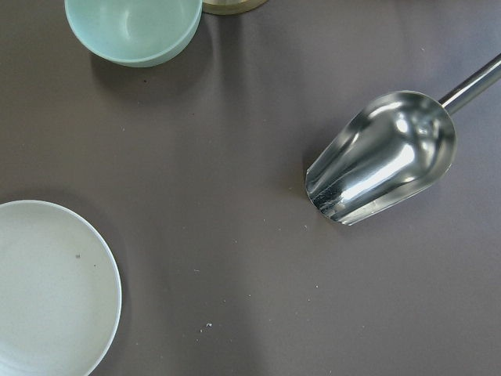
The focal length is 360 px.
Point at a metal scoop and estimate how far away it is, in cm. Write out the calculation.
Pixel: (383, 160)
Endpoints: (387, 94), (434, 182)
Size in the image = √((434 − 387)² + (182 − 94)²) = 100 px
Actual size ≈ 9.4 cm
Depth = focal length × actual size / size in the image = 360 × 9.4 / 100 = 33.8 cm
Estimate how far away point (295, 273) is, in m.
0.38
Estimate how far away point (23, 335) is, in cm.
38.0
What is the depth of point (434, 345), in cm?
36.4
